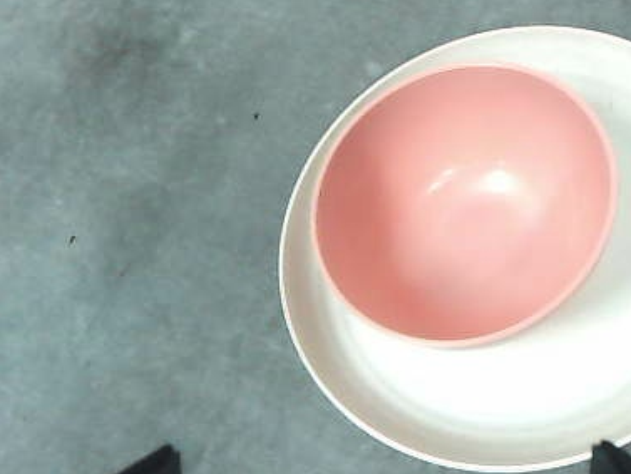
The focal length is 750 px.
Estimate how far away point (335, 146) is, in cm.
31.5
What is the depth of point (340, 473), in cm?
32.6
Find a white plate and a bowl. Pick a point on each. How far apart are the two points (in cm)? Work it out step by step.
White plate: pixel (626, 352), depth ≈ 30.5 cm
Bowl: pixel (466, 193), depth ≈ 35.6 cm
Gap in the image plane ≈ 9.2 cm
Depth gap = 35.6 - 30.5 = 5.1 cm
Distance = sqrt(gap in the image plane^2 + depth gap^2) = sqrt(9.2^2 + 5.1^2) = 10.5 cm
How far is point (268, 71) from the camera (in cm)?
41.8
